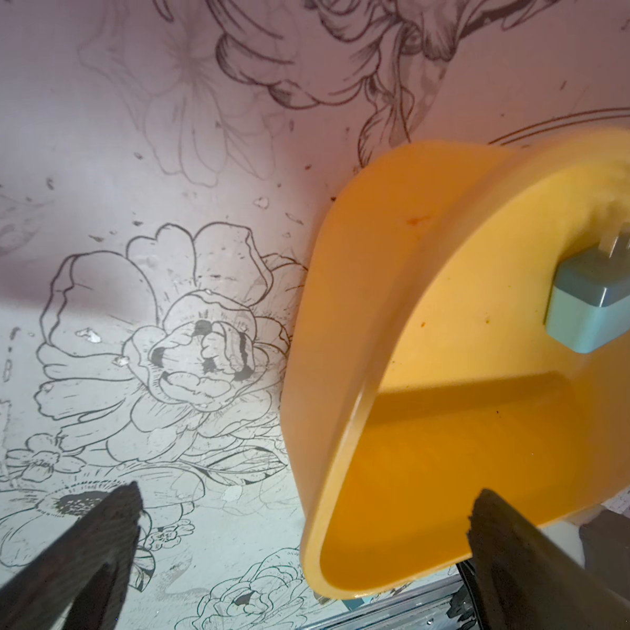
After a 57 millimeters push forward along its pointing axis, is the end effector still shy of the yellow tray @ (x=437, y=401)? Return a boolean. True
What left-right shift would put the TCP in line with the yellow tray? For the yellow tray: 76 millimeters to the right.
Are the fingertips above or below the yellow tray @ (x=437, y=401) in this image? In the image, the fingertips are below the yellow tray @ (x=437, y=401).
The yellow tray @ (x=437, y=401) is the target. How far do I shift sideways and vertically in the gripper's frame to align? Go 76 millimeters to the right and 51 millimeters down.
